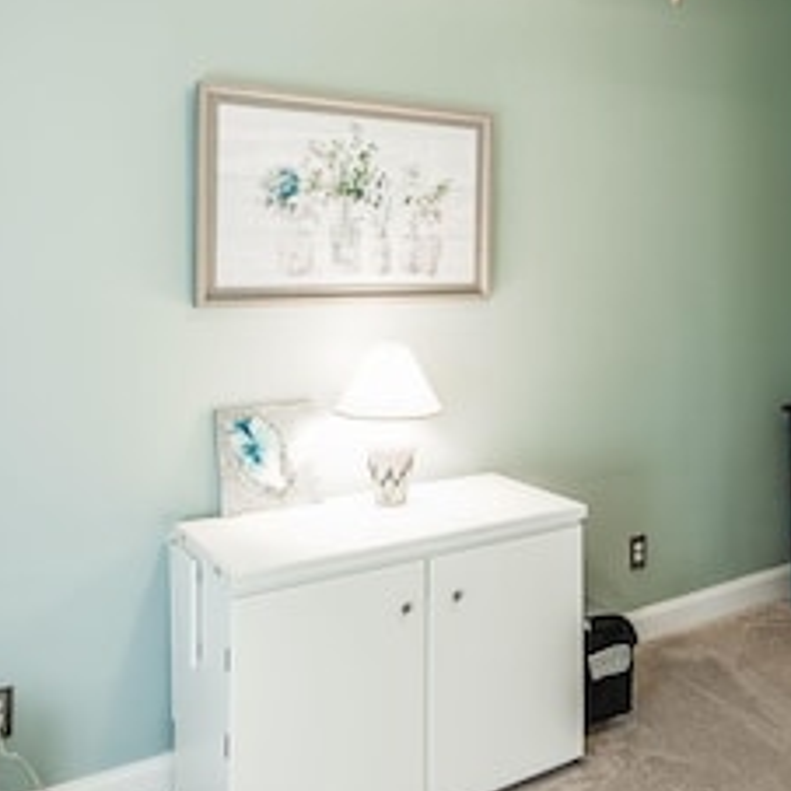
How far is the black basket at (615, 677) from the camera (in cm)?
291.0
